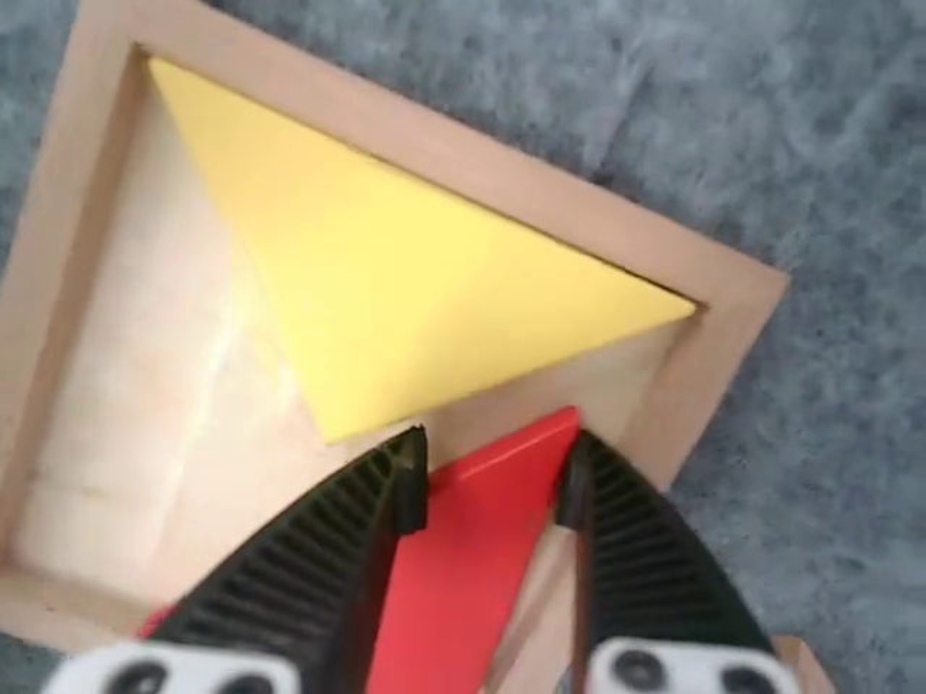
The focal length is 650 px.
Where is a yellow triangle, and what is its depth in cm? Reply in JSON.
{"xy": [392, 289], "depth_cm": 11.7}
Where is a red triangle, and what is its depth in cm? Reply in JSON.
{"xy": [463, 580], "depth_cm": 12.8}
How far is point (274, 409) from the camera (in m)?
0.13
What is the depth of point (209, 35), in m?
0.11
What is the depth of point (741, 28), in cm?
10.7
